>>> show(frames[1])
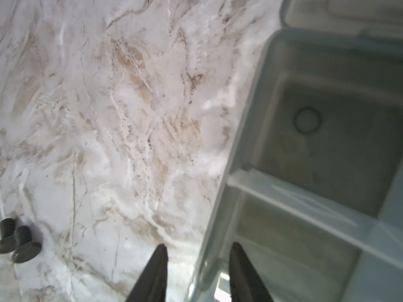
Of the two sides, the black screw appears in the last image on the left.
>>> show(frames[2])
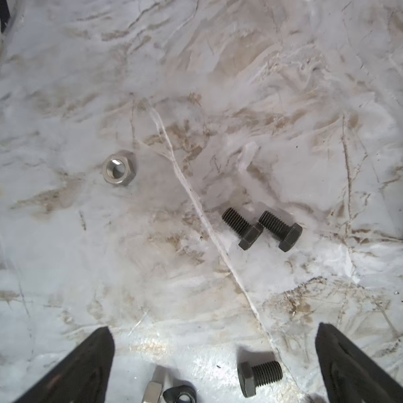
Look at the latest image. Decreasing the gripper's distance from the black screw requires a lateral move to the right.
